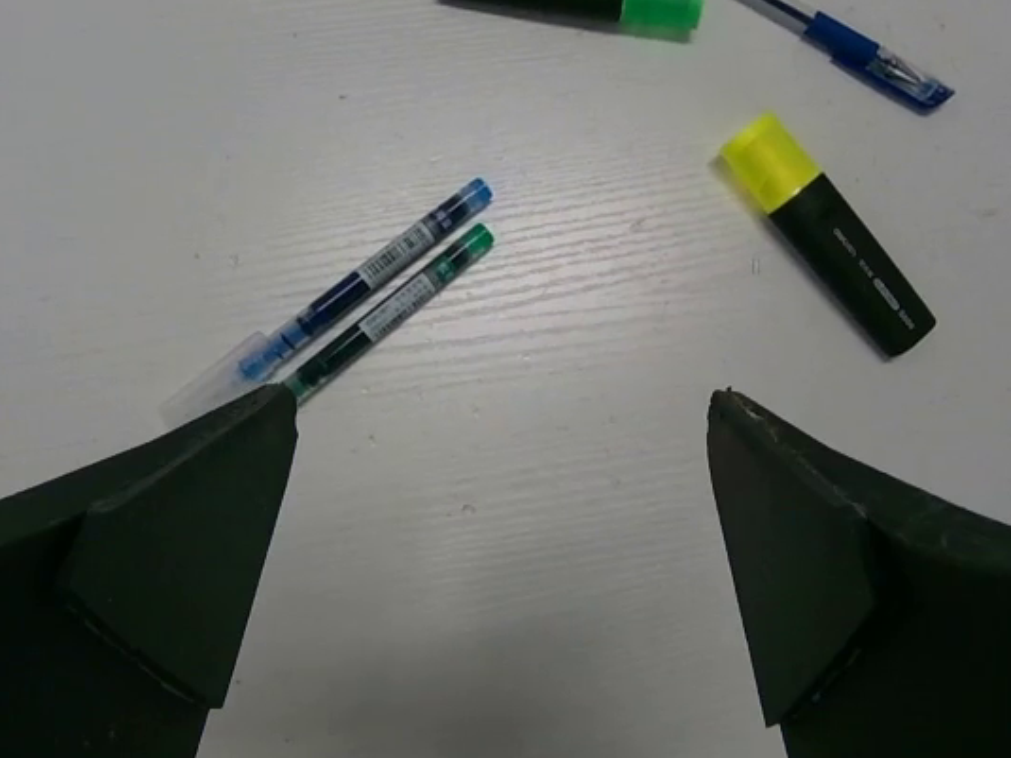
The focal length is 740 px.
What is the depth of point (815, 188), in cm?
27.7
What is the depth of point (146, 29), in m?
0.281
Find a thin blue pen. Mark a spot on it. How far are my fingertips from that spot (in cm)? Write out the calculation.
Where the fingertips would meet: at (497, 404), depth: about 14.9 cm
Thin blue pen: at (259, 356), depth: about 26.2 cm
Ahead = object depth - fingertip depth = 26.2 - 14.9 = 11.3 cm
Right of the fingertips: about -8.8 cm
Down from the fingertips: about -0.4 cm
Distance = sqrt(ahead^2 + right^2 + down^2) = sqrt(11.3^2 + (-8.8)^2 + (-0.4)^2) = 14.3 cm
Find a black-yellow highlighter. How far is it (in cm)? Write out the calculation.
Pixel: (771, 167)
Opposite edges: (743, 132), (918, 341)
Span in pixels = sqrt((918 - 743)^2 + (341 - 132)^2) = 273 px
Real span: about 10.2 cm
Depth = focal length * real span / span in pixels = 740 * 10.2 / 273 = 27.6 cm
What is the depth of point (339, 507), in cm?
26.1
